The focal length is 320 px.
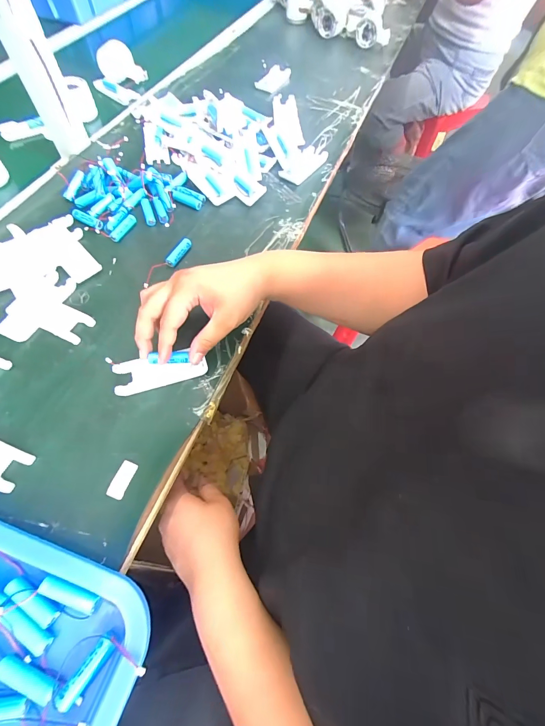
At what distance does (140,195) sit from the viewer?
1.684 ft

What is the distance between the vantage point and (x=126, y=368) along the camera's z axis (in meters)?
0.378

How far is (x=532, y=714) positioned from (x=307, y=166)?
0.665 metres

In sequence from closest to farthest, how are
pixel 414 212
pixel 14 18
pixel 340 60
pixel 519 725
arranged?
pixel 519 725 < pixel 14 18 < pixel 340 60 < pixel 414 212

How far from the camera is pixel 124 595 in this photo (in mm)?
261

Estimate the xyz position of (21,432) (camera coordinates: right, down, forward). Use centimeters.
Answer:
(-26.4, 7.3, 33.9)

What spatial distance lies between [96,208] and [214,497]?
45.8 cm

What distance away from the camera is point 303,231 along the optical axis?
516 mm

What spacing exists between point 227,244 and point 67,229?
0.232 m

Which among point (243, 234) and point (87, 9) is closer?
point (243, 234)

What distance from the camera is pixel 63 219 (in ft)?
1.550

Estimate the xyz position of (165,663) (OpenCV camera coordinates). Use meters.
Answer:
(-0.122, 0.344, 0.369)

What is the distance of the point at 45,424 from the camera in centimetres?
34.5

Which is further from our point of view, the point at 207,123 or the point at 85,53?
the point at 85,53

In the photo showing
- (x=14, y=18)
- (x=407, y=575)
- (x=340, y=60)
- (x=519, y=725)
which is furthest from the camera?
(x=340, y=60)

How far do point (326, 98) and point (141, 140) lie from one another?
0.425 meters

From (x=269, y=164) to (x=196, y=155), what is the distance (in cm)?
12.8

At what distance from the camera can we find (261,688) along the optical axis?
0.830 feet

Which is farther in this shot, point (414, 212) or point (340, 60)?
point (414, 212)

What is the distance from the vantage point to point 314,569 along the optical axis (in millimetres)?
229

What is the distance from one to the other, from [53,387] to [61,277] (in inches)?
6.24

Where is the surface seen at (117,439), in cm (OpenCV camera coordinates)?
(-16.6, 8.2, 34.4)

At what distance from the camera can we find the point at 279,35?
2.838 feet
